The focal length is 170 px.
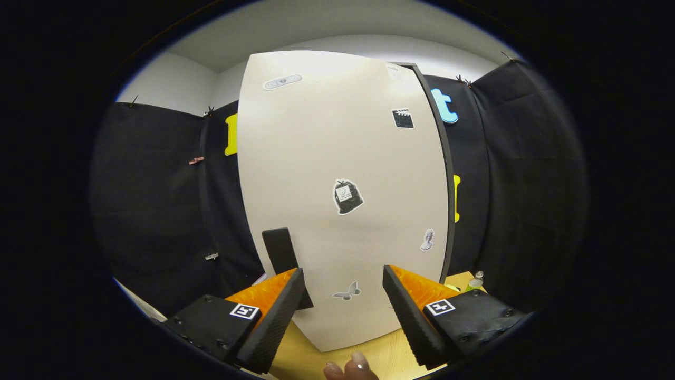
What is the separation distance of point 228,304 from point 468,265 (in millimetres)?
1208

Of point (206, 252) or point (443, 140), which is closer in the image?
point (443, 140)

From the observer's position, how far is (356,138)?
261 mm

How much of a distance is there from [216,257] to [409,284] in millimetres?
1103

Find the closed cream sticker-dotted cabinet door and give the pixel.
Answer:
(337, 158)

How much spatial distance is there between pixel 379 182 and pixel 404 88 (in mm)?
229

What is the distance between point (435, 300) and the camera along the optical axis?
0.253 ft

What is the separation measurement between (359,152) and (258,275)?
98.8 cm

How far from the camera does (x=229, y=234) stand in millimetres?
815

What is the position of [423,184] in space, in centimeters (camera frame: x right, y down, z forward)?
(14.2, -2.5, 27.9)

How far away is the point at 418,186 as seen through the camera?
0.278 metres

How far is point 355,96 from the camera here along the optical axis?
25.6 cm

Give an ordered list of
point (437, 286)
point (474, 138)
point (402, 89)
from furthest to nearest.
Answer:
point (474, 138) > point (402, 89) > point (437, 286)

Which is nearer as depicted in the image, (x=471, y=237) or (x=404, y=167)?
(x=404, y=167)

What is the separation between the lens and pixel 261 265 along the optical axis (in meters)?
0.832

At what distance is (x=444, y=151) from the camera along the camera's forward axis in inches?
10.95

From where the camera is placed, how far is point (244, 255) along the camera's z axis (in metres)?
0.828

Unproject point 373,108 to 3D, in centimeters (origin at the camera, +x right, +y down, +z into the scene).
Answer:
(5.5, -17.6, 26.1)
